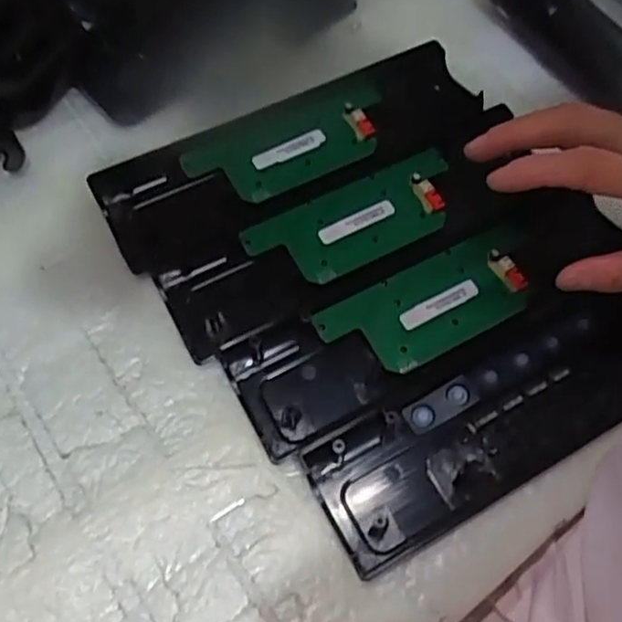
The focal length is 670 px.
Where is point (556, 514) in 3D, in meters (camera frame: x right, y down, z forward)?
(0.126, 0.104, 0.338)

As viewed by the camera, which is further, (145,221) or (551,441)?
(145,221)

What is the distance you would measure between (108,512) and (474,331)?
0.213 m

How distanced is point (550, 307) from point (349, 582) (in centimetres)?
18.6

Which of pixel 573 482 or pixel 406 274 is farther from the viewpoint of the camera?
pixel 406 274

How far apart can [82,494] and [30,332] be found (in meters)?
0.099

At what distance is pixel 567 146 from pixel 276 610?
0.838 feet

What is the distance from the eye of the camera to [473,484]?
340 mm

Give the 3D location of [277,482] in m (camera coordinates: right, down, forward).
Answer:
(-0.017, 0.088, 0.349)

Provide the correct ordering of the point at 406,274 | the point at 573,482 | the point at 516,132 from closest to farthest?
1. the point at 516,132
2. the point at 573,482
3. the point at 406,274

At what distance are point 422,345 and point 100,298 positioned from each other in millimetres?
184

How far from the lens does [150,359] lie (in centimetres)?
37.8

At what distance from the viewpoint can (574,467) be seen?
13.48 inches

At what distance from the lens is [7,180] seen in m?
0.426

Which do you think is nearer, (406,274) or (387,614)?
(387,614)

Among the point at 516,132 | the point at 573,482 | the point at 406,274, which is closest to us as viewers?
the point at 516,132

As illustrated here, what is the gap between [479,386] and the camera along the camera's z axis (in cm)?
35.9

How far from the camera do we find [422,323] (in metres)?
0.374

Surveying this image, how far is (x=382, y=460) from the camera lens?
346 mm

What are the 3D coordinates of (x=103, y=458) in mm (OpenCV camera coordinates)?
(-106, 76, 357)

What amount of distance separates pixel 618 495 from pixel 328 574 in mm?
150

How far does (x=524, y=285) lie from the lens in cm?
37.7

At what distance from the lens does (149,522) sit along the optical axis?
13.45 inches
